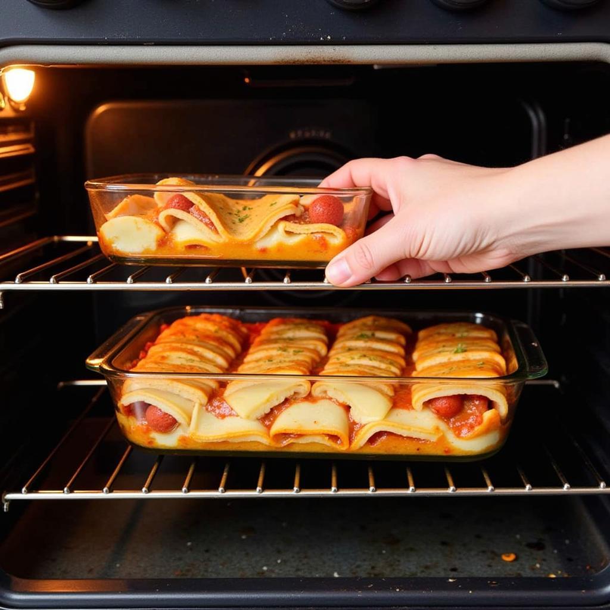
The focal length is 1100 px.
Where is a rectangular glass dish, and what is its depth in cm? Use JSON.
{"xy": [317, 380], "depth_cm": 84.5}
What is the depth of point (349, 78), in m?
0.96
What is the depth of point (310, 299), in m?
1.04
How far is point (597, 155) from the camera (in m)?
0.73
